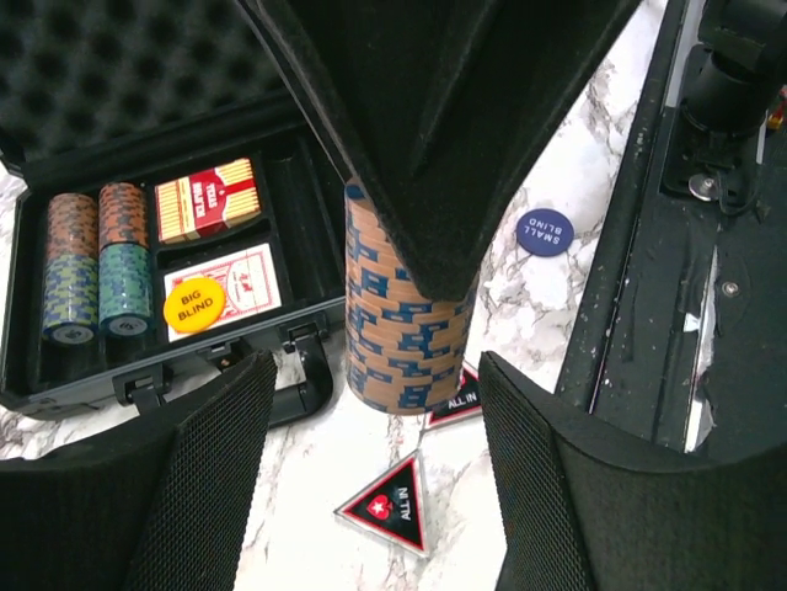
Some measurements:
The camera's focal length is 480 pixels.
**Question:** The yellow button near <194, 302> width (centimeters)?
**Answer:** Approx. 4.9 centimeters

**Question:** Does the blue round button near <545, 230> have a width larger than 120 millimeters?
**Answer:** Nope

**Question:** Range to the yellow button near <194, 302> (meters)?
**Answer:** Approx. 0.378 meters

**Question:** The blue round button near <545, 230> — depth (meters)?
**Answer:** Approx. 0.410 meters

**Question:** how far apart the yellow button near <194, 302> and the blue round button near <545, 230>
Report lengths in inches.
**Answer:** Approx. 11.6 inches

